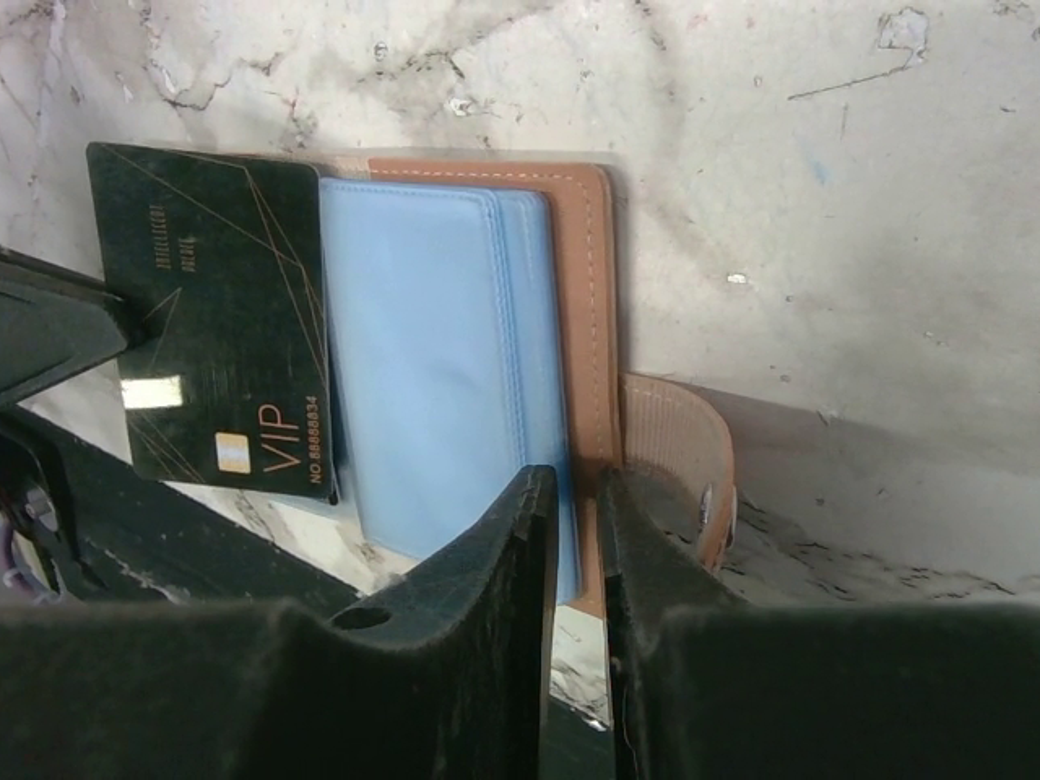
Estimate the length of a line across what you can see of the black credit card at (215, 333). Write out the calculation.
True size ~ 8.5 cm
Edges: (202, 153), (227, 487)
Apparent size = sqrt((227 - 202)**2 + (487 - 153)**2) = 335 px
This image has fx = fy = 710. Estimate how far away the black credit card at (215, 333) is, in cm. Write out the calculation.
Distance = focal length * true size / apparent size = 710 * 8.5 / 335 = 18.0 cm
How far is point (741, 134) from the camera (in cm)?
11.3
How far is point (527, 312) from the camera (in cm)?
13.6
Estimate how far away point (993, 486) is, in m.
0.112
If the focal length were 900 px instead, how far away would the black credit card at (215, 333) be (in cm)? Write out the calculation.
Distance = focal length * true size / apparent size = 900 * 8.5 / 335 = 22.8 cm
